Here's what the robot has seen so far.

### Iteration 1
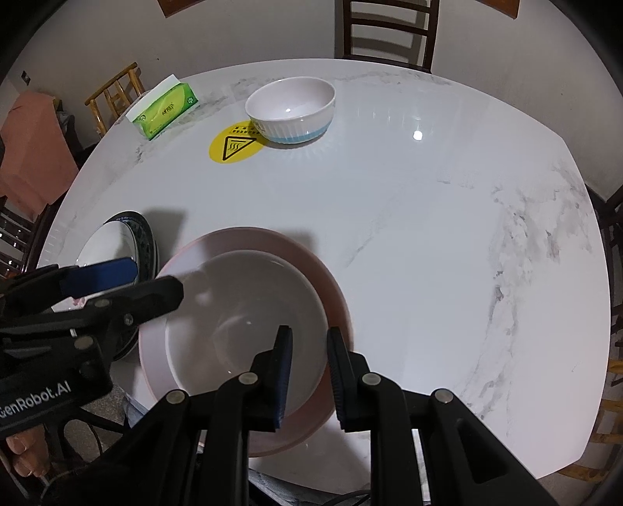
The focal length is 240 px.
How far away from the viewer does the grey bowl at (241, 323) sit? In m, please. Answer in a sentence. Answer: The camera sees the grey bowl at (241, 323) at a depth of 0.171 meters.

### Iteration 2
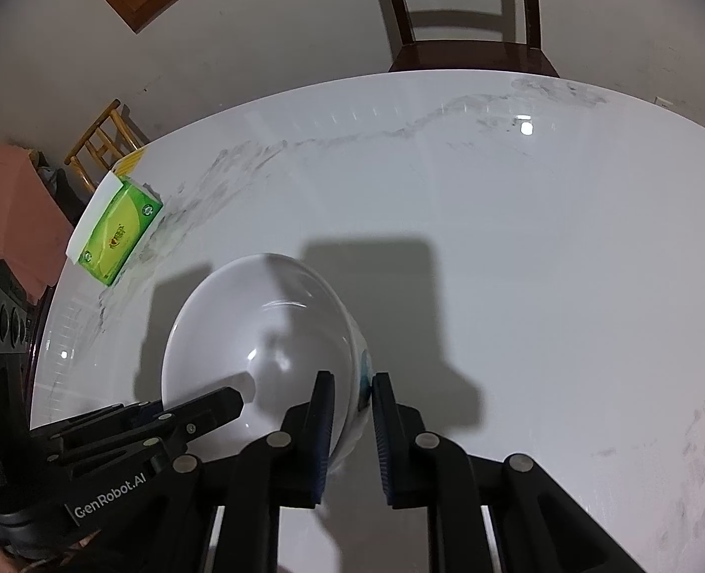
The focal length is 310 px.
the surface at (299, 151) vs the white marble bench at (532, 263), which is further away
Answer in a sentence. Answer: Between the white marble bench at (532, 263) and the surface at (299, 151), the one that lies farther from the camera is the surface at (299, 151).
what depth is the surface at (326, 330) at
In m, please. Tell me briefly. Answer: The depth of the surface at (326, 330) is 0.166 meters.
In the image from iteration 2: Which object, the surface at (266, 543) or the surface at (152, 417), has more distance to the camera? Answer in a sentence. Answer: As for the surface at (266, 543) and the surface at (152, 417), the farther away is the surface at (152, 417).

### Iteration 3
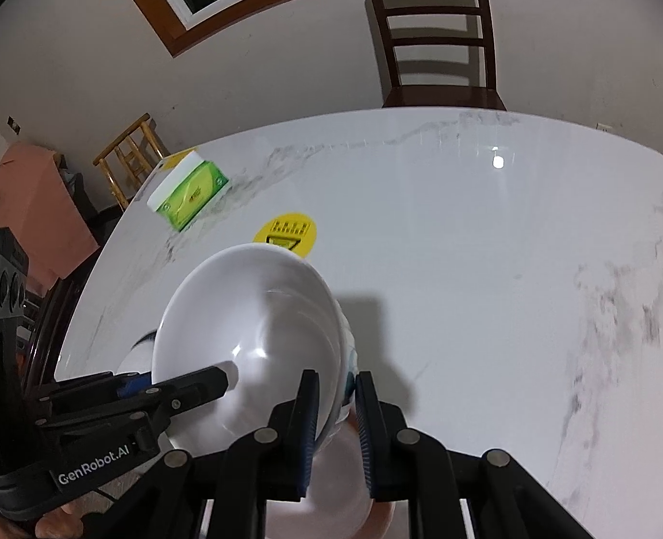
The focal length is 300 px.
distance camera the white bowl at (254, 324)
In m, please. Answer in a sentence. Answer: From where the picture was taken, the white bowl at (254, 324) is about 0.175 meters away.

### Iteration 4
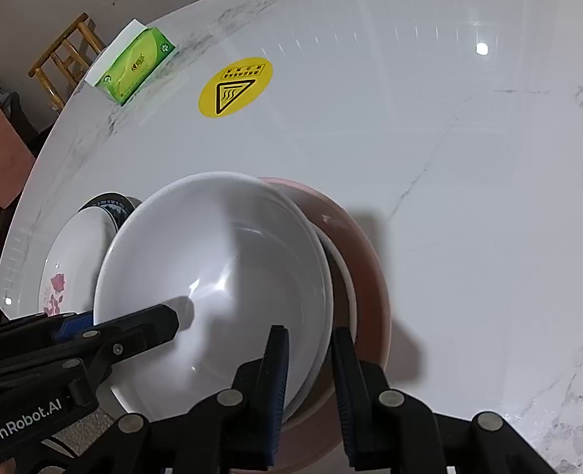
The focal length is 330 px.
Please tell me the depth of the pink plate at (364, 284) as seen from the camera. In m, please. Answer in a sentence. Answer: Seen from the camera, the pink plate at (364, 284) lies at a depth of 0.129 meters.
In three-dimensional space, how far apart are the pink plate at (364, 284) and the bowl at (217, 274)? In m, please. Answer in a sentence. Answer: Taking depth into account, the pink plate at (364, 284) and the bowl at (217, 274) are 0.082 meters apart.
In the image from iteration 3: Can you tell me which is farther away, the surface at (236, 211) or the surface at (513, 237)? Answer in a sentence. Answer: Of the surface at (236, 211) and the surface at (513, 237), the one sitting further away is the surface at (236, 211).
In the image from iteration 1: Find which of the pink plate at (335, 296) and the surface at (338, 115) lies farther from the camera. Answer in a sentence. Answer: Out of the pink plate at (335, 296) and the surface at (338, 115), the one further from the camera is the surface at (338, 115).

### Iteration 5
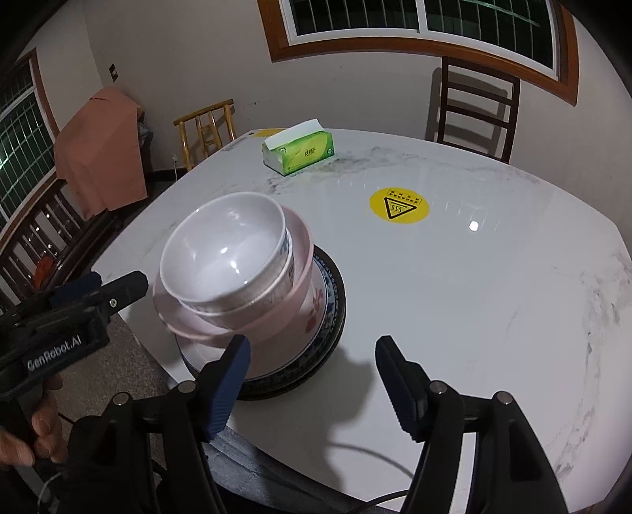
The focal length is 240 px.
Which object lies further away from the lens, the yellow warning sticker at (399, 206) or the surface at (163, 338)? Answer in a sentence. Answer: In terms of distance to the camera, between the yellow warning sticker at (399, 206) and the surface at (163, 338) the larger belongs to the yellow warning sticker at (399, 206).
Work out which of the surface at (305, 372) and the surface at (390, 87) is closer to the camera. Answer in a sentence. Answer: Of the surface at (305, 372) and the surface at (390, 87), the camera is closer to the surface at (305, 372).

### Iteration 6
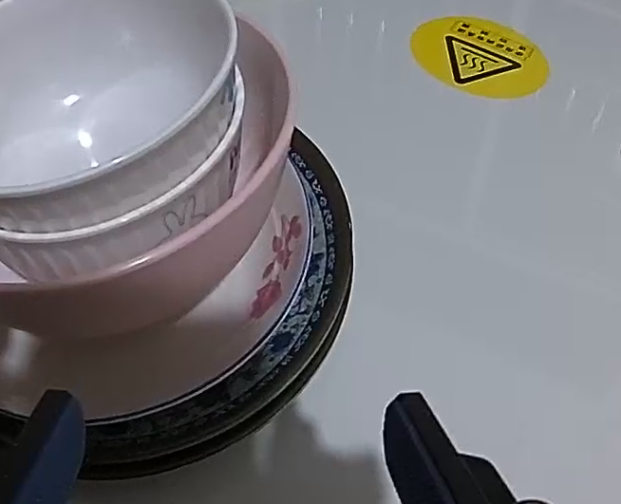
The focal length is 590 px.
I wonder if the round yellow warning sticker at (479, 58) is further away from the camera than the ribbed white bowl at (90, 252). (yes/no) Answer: Yes.
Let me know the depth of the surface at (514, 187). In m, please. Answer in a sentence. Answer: Measured from the camera, the surface at (514, 187) is 0.296 meters away.
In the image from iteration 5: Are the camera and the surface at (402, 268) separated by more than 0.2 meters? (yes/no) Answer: Yes.
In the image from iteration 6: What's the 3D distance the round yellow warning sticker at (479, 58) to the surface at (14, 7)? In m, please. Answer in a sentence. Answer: Taking depth into account, the round yellow warning sticker at (479, 58) and the surface at (14, 7) are 0.292 meters apart.
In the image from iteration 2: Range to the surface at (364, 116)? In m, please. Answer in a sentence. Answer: The camera is separated from the surface at (364, 116) by 0.270 meters.
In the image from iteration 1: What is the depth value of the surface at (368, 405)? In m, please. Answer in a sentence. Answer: The distance between the lens and the surface at (368, 405) is 0.069 meters.
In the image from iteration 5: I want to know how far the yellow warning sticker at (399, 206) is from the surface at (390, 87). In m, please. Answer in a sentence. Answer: Measured point to point, the yellow warning sticker at (399, 206) and the surface at (390, 87) are 0.905 meters apart.
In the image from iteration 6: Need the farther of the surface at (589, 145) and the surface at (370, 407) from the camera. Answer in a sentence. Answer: Looking at the surface at (589, 145) and the surface at (370, 407), the one further back is the surface at (589, 145).
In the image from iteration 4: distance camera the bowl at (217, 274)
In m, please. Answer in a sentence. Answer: Looking through the camera, the bowl at (217, 274) is about 0.172 meters away.
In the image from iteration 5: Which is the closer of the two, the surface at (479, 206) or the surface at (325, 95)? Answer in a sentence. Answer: From the camera's viewpoint, the closer of the surface at (479, 206) and the surface at (325, 95) is the surface at (479, 206).
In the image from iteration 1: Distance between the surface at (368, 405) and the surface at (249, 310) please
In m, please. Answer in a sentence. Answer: Between the surface at (368, 405) and the surface at (249, 310), the distance is 0.119 meters.
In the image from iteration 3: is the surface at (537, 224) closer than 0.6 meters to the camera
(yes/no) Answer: Yes.
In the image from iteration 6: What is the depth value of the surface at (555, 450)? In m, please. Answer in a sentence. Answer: In camera coordinates, the surface at (555, 450) has a depth of 0.212 meters.
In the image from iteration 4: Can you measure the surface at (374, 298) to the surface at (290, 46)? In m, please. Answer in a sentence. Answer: Between the surface at (374, 298) and the surface at (290, 46), the distance is 0.326 meters.
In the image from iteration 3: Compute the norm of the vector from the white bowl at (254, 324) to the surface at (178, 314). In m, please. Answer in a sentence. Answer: A string stretched from the white bowl at (254, 324) to the surface at (178, 314) would measure 0.047 meters.
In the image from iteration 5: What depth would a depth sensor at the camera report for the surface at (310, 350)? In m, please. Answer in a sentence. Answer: From the lens, the surface at (310, 350) is about 0.202 meters away.
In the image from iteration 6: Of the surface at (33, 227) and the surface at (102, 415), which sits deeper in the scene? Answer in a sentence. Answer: Measured from the camera, the farther of the surface at (33, 227) and the surface at (102, 415) is the surface at (102, 415).
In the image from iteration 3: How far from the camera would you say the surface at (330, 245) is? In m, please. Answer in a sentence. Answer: In camera coordinates, the surface at (330, 245) has a depth of 0.357 meters.
